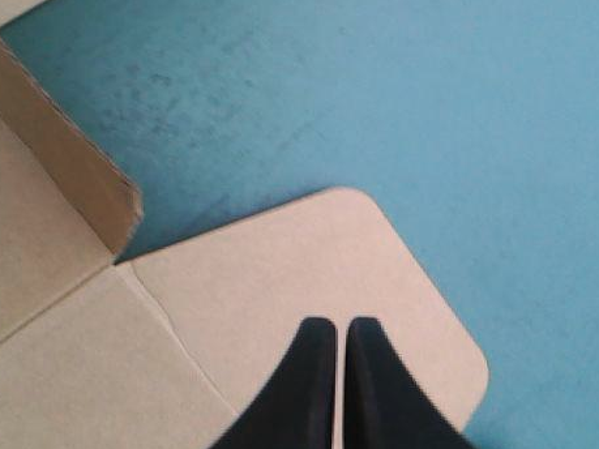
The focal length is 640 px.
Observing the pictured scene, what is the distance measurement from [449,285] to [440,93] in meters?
0.09

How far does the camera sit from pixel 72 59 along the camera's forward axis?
25.3cm

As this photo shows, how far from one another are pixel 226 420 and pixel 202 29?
6.31 inches

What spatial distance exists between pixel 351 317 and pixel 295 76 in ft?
0.35

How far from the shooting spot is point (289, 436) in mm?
81

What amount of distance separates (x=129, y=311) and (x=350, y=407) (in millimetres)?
178

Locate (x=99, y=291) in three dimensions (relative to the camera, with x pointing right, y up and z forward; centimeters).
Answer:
(-7.8, -2.6, 25.9)

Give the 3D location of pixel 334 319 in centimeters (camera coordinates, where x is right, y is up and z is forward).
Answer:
(1.5, -4.1, 28.0)

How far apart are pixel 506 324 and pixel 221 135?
157mm

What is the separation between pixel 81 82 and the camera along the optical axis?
25.4cm

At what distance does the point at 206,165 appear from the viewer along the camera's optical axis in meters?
0.27

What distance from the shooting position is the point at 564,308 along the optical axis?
0.31 m

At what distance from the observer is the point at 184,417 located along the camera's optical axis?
10.56 inches

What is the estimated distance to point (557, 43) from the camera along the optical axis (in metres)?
0.30

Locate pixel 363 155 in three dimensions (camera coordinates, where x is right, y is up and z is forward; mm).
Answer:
(28, 30, 281)

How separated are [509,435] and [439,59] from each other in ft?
0.58

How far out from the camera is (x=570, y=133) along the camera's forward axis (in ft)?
1.00

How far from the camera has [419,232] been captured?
0.946 ft
